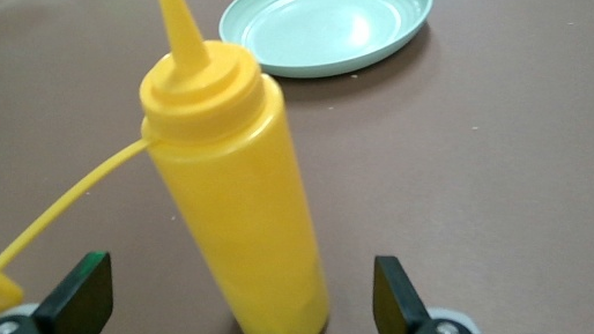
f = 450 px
How much space is there between your fingertips and the mint-green plate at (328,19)? (Unit: centimeters)
31.5 cm
how far is the yellow mustard bottle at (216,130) off the gripper centerline, left or right? (Unit: centimeters)
left 0.6 cm
distance from camera to the yellow mustard bottle? (Unit: centimeters)
12.6 cm
Determine the vertical component, in the gripper camera image, of the yellow mustard bottle's offset from the gripper's pointing line. (Unit: centimeters)
up 5.6 cm
